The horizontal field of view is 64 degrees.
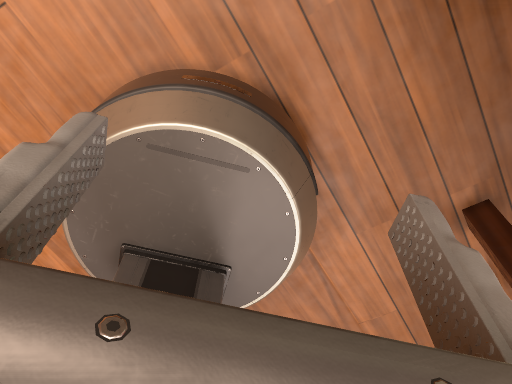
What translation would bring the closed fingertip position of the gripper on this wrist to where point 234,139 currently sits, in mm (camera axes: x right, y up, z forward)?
(-38, 87, 568)

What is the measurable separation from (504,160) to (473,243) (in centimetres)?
25.6

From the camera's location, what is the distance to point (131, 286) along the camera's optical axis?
0.211ft

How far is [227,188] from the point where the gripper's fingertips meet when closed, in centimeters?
62.0

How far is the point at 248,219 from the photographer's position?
80.5 cm

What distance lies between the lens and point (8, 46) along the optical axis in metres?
0.894

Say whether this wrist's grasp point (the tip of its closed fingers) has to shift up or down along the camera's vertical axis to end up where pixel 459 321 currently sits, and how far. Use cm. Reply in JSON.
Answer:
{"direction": "down", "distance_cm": 3.9}

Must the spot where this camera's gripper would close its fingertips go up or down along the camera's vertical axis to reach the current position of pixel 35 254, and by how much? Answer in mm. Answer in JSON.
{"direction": "down", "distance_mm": 21}

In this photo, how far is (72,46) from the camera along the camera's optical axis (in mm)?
891

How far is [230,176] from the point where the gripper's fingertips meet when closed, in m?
0.606

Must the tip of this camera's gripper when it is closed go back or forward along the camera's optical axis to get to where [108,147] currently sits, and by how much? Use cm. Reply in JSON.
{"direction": "forward", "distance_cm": 57.9}

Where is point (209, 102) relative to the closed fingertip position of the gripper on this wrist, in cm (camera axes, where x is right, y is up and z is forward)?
(-8.4, 15.5, 58.4)

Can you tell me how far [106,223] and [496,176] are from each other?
929 mm

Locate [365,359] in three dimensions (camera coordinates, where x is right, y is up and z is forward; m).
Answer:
(0.017, -0.026, 0.064)

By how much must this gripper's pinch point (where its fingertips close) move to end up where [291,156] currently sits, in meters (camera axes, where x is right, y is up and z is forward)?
(0.067, 0.063, 0.632)

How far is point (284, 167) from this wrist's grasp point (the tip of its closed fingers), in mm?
618

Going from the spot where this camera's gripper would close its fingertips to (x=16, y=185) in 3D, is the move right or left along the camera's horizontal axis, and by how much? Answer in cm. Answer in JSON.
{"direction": "left", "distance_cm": 5.7}

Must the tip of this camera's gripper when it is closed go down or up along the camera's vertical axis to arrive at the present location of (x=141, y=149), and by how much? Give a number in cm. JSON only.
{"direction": "up", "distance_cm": 7.1}

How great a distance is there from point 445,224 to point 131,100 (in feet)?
2.276

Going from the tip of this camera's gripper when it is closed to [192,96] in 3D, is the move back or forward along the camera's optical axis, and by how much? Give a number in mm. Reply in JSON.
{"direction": "forward", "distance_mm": 585}
